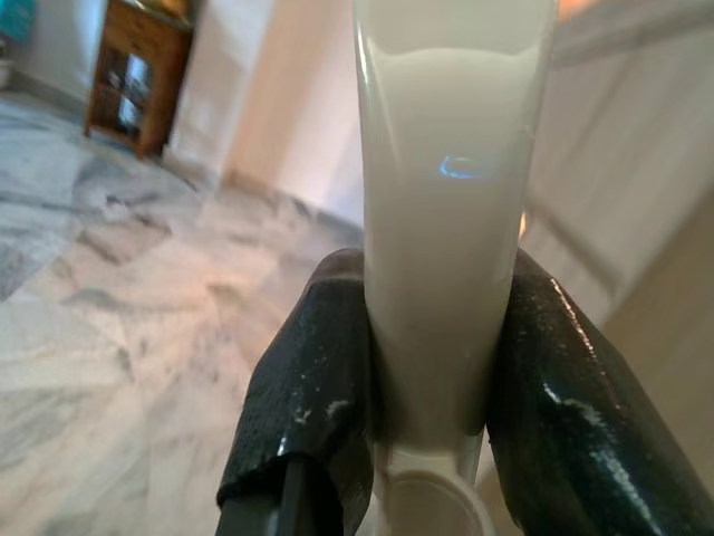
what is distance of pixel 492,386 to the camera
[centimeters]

6.5

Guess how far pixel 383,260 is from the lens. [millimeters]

60

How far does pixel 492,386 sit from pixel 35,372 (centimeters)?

125.3

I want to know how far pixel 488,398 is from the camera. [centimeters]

6.6

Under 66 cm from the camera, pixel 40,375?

nope

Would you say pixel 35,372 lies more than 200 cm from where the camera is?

nope

